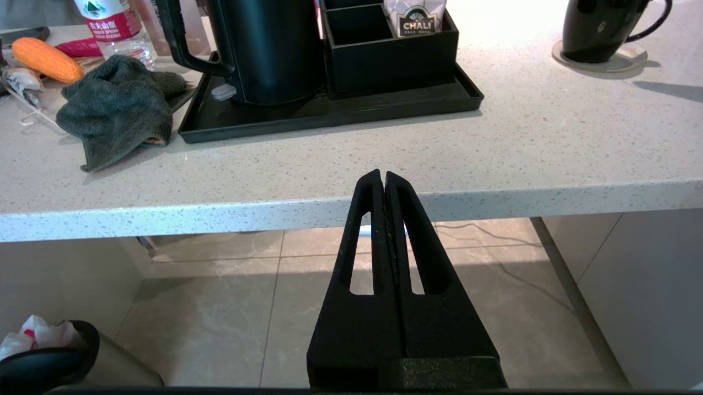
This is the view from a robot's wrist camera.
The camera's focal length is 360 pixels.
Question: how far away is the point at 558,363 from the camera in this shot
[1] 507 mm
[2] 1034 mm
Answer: 2

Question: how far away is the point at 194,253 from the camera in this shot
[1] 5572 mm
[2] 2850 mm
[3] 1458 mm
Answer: 3

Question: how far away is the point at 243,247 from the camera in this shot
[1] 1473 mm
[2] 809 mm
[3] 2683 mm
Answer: 1

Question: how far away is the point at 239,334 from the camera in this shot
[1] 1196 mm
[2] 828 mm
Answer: 1

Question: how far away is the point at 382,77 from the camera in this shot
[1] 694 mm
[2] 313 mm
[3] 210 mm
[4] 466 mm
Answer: 4

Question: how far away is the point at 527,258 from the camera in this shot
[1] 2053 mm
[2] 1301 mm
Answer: 2

